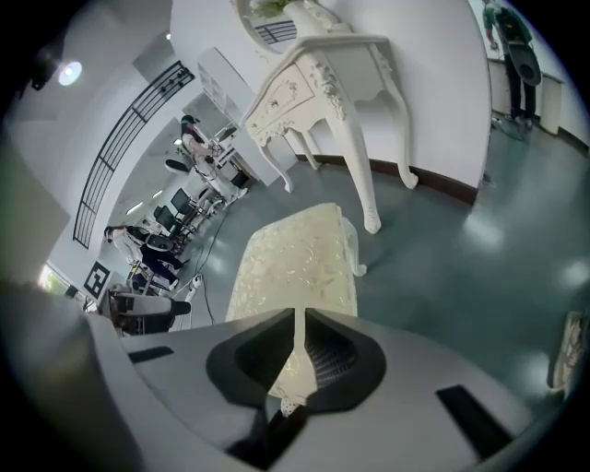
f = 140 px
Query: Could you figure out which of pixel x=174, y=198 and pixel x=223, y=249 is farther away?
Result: pixel x=174, y=198
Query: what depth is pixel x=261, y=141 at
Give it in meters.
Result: 0.83 m
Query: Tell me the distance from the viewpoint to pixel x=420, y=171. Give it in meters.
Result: 0.54 m
